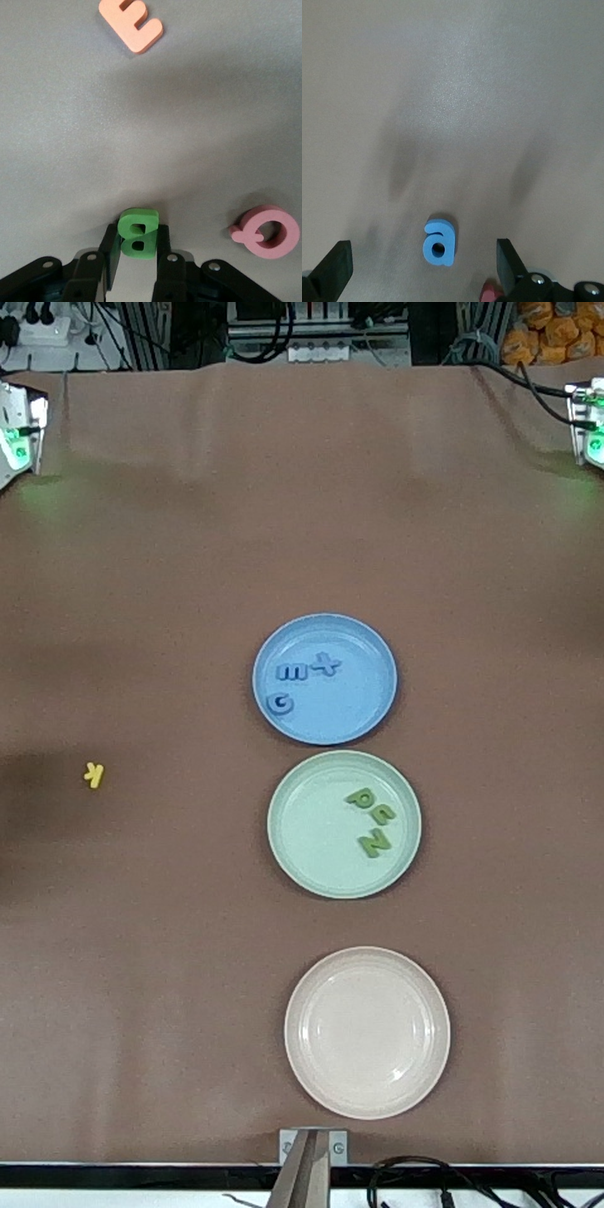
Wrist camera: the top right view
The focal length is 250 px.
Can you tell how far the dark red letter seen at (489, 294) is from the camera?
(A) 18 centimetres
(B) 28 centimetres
A
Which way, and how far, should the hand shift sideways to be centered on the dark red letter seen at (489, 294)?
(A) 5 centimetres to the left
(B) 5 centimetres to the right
B
